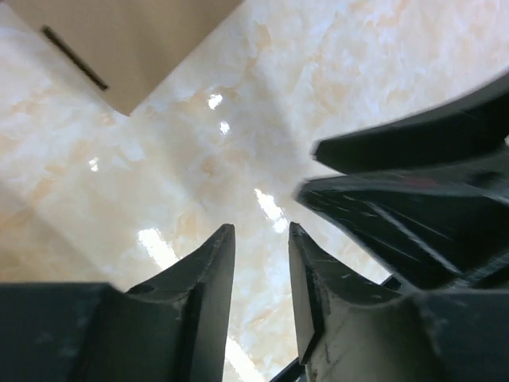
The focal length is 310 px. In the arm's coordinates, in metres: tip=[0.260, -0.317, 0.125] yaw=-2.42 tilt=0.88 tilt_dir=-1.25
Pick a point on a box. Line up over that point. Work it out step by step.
Box: at (124, 44)
Spot straight below the gripper: (204, 205)
Offset right in the image ≈ -0.056 m
Offset up in the image ≈ 0.103 m
Image right, in the arm's axes = (cos(yaw), sin(yaw)) = (cos(-2.42), sin(-2.42)) = (-0.751, -0.661)
Image up, in the arm's axes = (-sin(yaw), cos(yaw)) = (0.661, -0.751)
Move = offset right × image right + offset up × image up = -0.056 × (-0.751, -0.661) + 0.103 × (0.661, -0.751) = (0.110, -0.040) m
Goal = tip + move = (0.260, -0.317) + (0.110, -0.040) = (0.370, -0.357) m
Distance to move = √(0.110² + (-0.040)²) = 0.117 m
Already lined up (within 0.02 m)? 0.117 ≥ 0.02, so no
